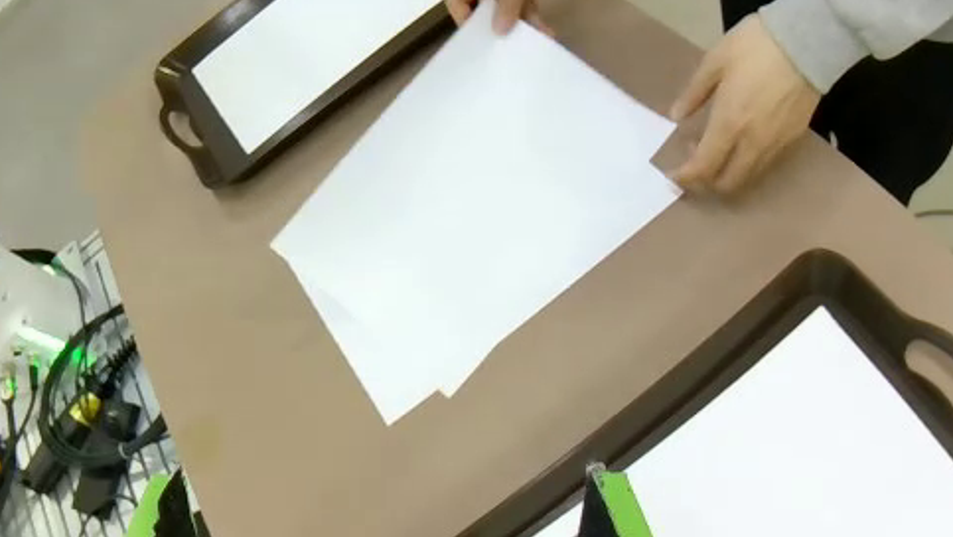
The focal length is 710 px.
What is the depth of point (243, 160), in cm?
74.7
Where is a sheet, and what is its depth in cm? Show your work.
Position in the image: (502, 176)
Edge pixels: (326, 321), (605, 79)
Size in pixels = √((605 − 326)² + (321 − 79)²) = 369 px
Real size ≈ 32.7 cm
Distance = focal length × real size ÷ size in pixels = 710 × 32.7 ÷ 369 = 62.9 cm
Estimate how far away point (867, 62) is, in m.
0.598
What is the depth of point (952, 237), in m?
1.133
